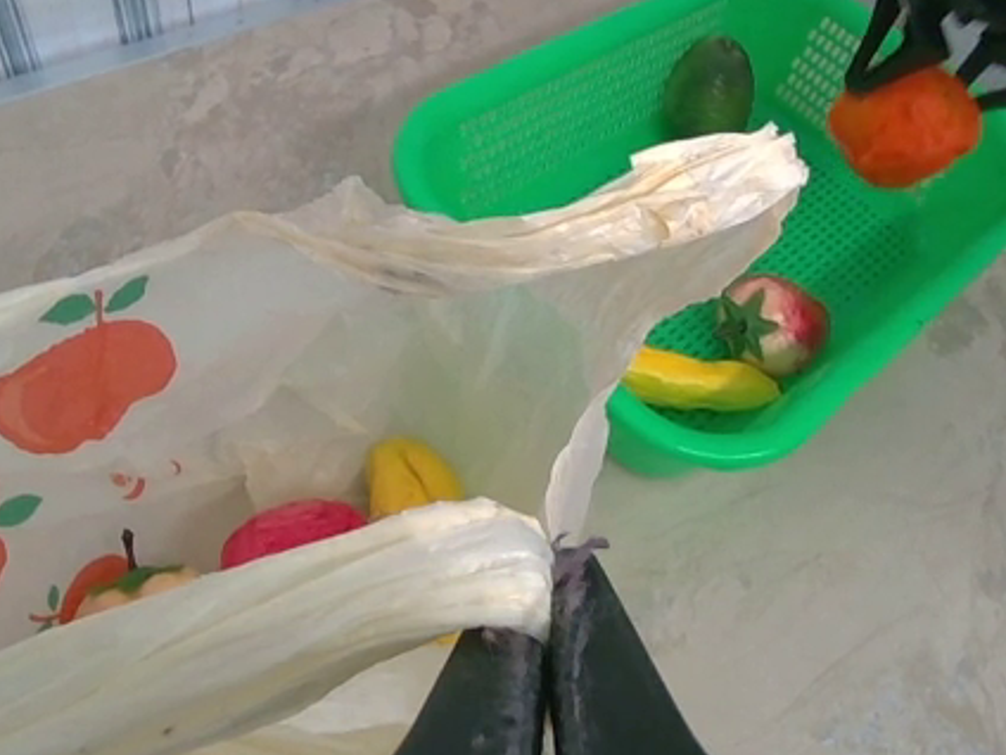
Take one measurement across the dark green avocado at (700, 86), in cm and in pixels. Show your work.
Real span ≈ 6.0 cm
Edge pixels: (663, 86), (753, 86)
Span in the image = 753 - 663 = 90 px
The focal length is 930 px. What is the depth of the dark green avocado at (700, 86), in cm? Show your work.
Depth = focal length * real span / span in the image = 930 * 6.0 / 90 = 62.0 cm
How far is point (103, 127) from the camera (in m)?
0.583
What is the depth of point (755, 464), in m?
0.407
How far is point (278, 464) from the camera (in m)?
0.435
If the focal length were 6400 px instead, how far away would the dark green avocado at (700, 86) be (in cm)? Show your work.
Depth = focal length * real span / span in the image = 6400 * 6.0 / 90 = 426.7 cm
